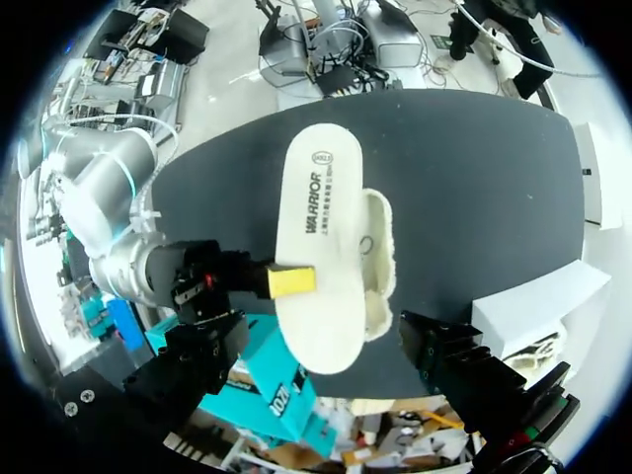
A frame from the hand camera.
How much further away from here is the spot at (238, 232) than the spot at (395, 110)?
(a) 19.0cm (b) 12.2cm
(b) 12.2cm
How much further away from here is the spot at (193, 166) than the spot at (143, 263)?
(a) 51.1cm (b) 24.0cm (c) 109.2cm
(b) 24.0cm
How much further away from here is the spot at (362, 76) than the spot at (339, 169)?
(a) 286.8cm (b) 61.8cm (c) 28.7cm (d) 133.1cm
(b) 61.8cm
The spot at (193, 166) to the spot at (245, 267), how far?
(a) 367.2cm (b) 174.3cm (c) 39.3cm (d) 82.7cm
(c) 39.3cm
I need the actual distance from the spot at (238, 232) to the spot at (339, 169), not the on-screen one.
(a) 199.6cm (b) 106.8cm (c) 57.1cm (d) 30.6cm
(d) 30.6cm
